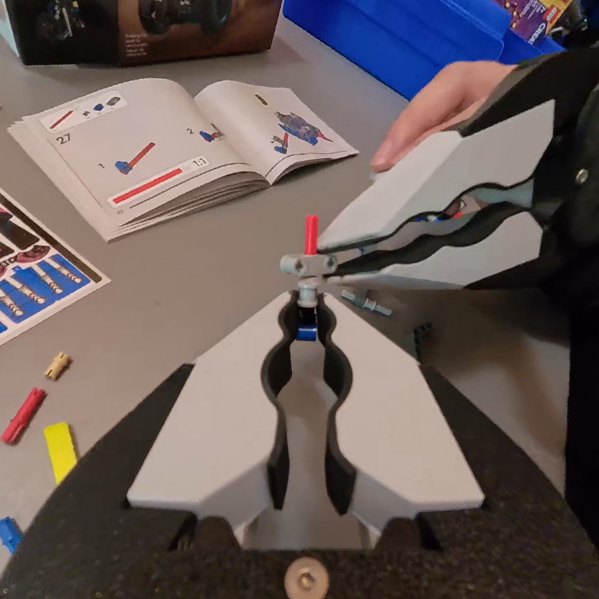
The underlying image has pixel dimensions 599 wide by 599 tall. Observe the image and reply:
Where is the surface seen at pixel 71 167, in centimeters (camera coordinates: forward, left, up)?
(23.7, 14.2, 8.0)

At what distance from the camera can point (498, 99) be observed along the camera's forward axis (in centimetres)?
13.3

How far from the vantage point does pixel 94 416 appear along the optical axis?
16.0cm

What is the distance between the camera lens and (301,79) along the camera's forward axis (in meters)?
0.433

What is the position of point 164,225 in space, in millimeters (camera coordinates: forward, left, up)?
(240, 87, 46)

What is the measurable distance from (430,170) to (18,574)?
5.91 inches

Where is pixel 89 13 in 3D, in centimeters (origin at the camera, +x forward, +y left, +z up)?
(28.1, 14.8, 20.0)

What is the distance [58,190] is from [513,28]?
2.798 feet

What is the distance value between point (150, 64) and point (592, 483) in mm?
472

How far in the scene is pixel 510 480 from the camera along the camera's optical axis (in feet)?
0.208

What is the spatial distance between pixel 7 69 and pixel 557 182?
1.152 feet

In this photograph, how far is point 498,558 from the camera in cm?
5.1

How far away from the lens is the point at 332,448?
7.1 centimetres

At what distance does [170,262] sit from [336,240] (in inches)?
4.96

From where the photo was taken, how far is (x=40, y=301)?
0.602 feet

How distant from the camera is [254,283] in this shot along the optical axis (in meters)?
0.238

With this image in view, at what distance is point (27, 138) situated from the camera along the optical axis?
0.792ft

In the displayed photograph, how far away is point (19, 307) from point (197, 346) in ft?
0.278
